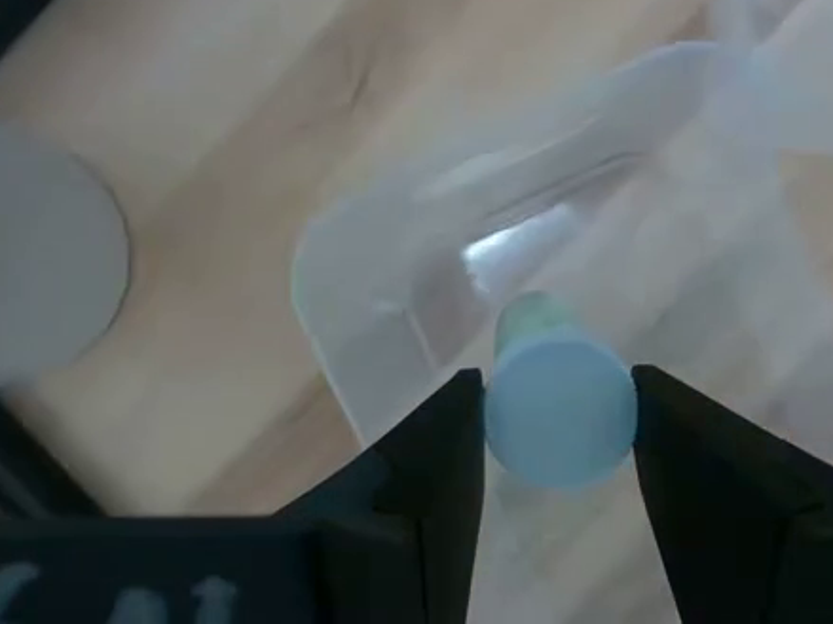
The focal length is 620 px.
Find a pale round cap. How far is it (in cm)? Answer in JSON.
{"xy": [558, 408], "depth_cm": 9.1}
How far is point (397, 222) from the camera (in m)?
0.240
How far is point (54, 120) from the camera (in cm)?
24.8
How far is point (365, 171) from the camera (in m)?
0.240
